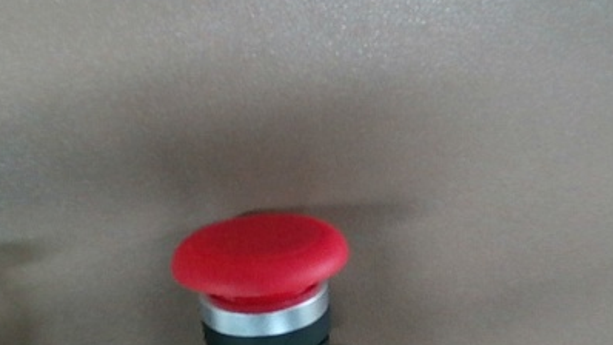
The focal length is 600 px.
Quick check: the red button wider than 6 cm?
Answer:
No.
Need depth of the red button from the camera. Roughly is fine.
Answer:
The camera depth at the red button is 13 cm.
